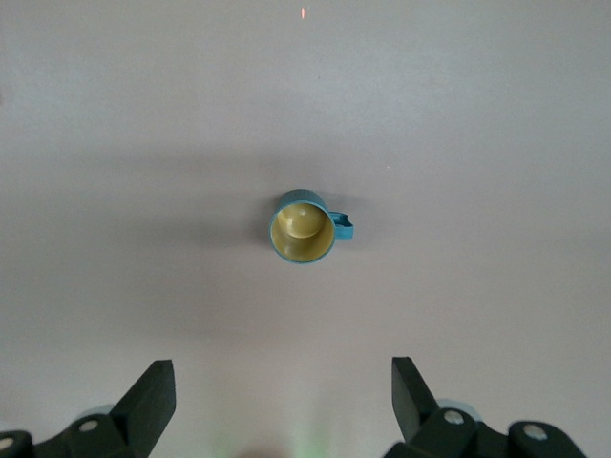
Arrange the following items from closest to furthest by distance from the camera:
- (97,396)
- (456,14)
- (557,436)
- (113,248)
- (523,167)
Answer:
(557,436) → (456,14) → (523,167) → (113,248) → (97,396)

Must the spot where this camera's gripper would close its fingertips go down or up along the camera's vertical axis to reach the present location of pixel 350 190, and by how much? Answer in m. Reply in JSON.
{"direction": "up", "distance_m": 0.117}

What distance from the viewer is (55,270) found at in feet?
1.845

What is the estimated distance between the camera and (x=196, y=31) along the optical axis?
463 millimetres

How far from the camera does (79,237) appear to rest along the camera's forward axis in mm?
547

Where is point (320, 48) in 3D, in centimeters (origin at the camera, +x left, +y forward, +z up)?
(-1.6, 47.0, 23.3)

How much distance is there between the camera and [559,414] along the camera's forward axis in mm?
646

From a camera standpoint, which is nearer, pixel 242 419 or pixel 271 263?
pixel 271 263

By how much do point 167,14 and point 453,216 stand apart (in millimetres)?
468

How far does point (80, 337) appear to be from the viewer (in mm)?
597

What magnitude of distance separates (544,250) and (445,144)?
0.754 feet

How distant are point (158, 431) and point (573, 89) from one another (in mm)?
598

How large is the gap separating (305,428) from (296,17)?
0.651m

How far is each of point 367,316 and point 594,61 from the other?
0.465 metres

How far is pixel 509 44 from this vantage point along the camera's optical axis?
0.468m

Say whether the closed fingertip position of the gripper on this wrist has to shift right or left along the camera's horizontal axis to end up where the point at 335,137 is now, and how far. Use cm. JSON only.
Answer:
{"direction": "right", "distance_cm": 4.8}

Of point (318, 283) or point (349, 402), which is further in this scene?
point (349, 402)

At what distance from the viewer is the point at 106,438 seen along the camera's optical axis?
99 mm

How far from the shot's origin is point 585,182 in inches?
20.58

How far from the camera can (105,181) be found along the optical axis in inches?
20.52

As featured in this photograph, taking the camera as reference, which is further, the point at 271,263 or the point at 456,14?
the point at 271,263

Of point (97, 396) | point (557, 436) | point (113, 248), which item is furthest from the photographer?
point (97, 396)

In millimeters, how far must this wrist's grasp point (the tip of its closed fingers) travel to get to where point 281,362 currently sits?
478

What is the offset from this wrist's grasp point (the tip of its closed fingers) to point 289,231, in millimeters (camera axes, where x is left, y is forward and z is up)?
(15, 371, 58)

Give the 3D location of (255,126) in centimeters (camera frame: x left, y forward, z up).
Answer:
(7.1, 49.9, 14.1)

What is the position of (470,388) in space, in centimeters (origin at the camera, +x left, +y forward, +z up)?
(-27.9, 63.0, -27.2)

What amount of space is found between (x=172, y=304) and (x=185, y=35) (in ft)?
1.269
